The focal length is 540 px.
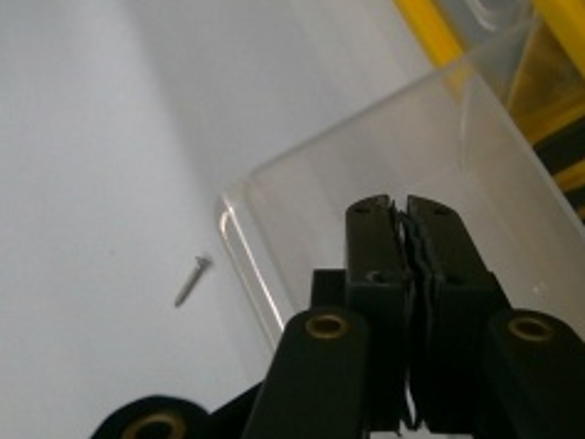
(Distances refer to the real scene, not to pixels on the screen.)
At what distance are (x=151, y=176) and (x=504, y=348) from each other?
231 millimetres

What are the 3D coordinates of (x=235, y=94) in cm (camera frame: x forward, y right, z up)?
(27.1, -2.8, 6.3)

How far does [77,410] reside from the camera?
0.251 m

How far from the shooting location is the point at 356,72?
258mm

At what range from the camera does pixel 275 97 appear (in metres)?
0.265

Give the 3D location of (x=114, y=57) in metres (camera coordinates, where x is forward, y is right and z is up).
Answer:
(0.294, -0.095, 0.087)

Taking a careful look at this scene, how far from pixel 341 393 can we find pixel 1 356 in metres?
0.255

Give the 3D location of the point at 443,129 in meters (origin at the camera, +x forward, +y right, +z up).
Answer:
(0.176, 0.051, 0.030)

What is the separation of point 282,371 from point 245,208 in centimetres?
8.3

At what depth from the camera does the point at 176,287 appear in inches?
9.99

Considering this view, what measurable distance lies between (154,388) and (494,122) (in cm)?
18.5

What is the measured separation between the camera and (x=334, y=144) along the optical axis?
146 millimetres

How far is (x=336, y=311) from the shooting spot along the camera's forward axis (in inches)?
2.93

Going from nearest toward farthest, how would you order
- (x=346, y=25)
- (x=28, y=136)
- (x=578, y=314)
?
(x=578, y=314) < (x=346, y=25) < (x=28, y=136)

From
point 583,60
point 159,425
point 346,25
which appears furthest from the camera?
point 346,25

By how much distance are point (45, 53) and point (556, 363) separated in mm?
317

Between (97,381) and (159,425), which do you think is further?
(97,381)

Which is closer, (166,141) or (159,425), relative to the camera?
(159,425)

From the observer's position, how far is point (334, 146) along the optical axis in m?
0.148

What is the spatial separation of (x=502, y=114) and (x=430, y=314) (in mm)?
81

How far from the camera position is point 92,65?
0.297 m

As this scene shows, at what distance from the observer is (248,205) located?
14.3 cm

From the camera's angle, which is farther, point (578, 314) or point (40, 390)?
point (40, 390)
